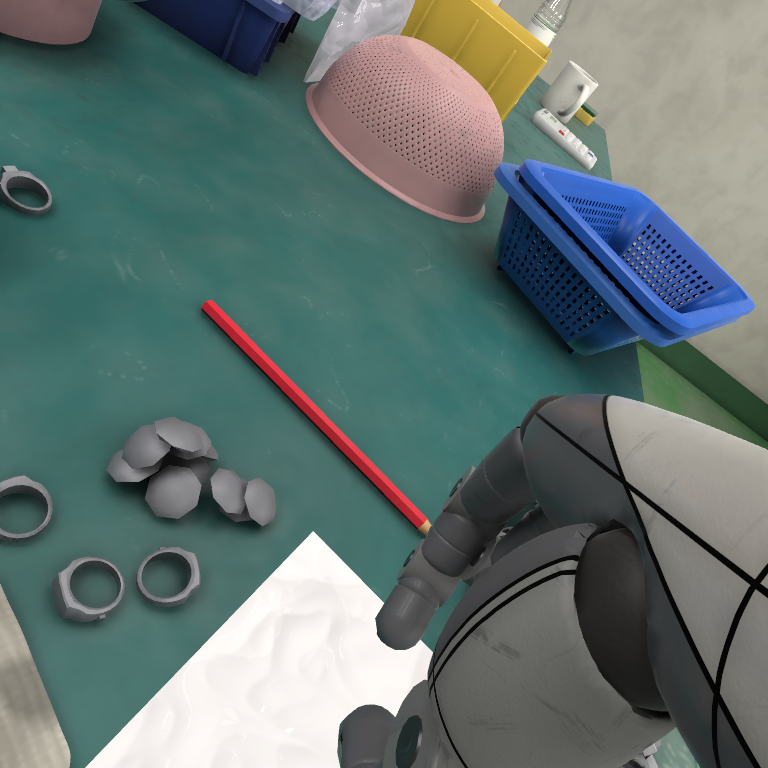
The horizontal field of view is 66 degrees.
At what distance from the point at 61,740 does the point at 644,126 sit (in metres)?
2.816

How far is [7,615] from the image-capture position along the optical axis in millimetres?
171

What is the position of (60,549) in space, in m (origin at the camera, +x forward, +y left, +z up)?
(0.195, 0.108, -0.055)

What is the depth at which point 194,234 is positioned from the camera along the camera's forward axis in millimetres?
339

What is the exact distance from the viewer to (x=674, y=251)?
0.667 metres

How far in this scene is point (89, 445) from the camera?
0.733 feet

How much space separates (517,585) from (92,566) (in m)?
0.164

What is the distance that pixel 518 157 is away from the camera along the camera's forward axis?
866 millimetres

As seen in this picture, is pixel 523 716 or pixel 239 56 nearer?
pixel 523 716

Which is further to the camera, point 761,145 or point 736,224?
point 736,224

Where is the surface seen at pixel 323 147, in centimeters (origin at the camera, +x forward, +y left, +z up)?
(51.3, 5.3, 20.7)

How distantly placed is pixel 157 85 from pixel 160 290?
0.219 meters

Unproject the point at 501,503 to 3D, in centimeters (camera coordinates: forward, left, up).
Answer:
(15.9, -3.2, -3.3)

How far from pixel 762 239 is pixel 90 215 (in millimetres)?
2927

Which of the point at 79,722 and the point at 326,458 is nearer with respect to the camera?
the point at 79,722

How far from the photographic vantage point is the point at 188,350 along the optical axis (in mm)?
281

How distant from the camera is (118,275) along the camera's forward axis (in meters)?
0.287

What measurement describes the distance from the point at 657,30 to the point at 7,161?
8.639ft

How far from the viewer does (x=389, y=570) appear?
26.2cm

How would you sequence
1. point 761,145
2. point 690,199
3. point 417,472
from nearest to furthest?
point 417,472 < point 761,145 < point 690,199

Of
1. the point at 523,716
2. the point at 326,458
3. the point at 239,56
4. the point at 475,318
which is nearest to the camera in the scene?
the point at 523,716

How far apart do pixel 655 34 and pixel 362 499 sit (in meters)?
2.650

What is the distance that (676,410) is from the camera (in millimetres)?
2646
